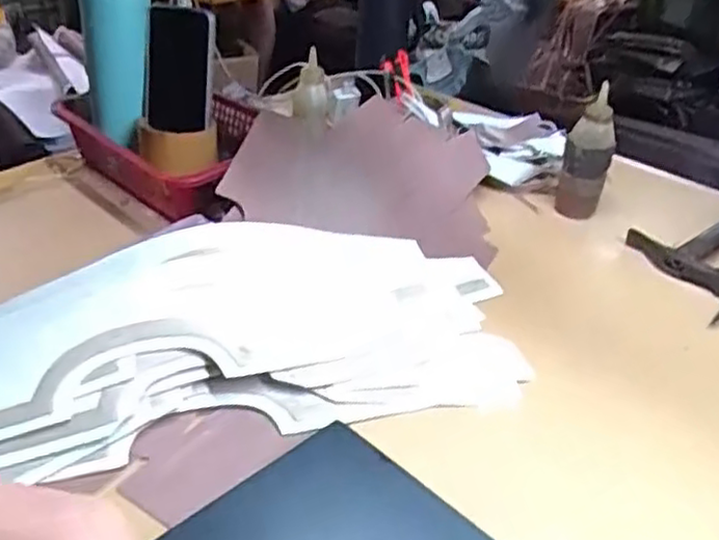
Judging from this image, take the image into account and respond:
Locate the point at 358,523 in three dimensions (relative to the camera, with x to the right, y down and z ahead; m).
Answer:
(0.000, 0.156, 0.445)

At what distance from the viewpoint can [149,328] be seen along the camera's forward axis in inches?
21.59

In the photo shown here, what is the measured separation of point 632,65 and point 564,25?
0.289 meters

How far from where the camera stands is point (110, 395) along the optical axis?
0.514 metres

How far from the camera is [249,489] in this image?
0.467m

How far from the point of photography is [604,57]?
2695mm

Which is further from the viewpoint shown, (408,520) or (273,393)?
(273,393)

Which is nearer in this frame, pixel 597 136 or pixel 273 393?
pixel 273 393

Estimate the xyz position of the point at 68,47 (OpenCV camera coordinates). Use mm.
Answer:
(-698, -534, 1732)

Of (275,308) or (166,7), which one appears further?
(166,7)

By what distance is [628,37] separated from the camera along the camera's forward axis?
8.738 feet

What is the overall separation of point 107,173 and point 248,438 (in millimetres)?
407

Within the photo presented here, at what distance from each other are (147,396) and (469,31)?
3.043ft

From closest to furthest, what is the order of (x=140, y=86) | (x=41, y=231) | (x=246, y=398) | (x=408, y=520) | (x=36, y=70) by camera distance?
(x=408, y=520) < (x=246, y=398) < (x=41, y=231) < (x=140, y=86) < (x=36, y=70)

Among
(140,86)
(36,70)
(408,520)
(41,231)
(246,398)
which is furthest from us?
(36,70)

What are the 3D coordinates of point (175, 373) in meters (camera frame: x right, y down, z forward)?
(-0.138, 0.077, 0.540)

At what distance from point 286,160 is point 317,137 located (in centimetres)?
7.7

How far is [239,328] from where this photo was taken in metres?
0.562

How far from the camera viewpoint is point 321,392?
56.1 centimetres

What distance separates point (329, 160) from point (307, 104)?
3.63 inches

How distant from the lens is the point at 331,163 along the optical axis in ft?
2.559

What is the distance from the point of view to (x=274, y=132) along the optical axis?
0.769 metres

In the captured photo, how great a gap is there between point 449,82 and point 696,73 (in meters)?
1.700
